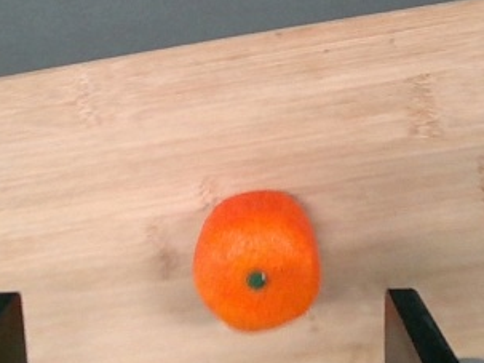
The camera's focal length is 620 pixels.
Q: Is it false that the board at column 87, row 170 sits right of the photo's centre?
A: yes
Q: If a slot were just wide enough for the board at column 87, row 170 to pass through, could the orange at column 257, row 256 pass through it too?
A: yes
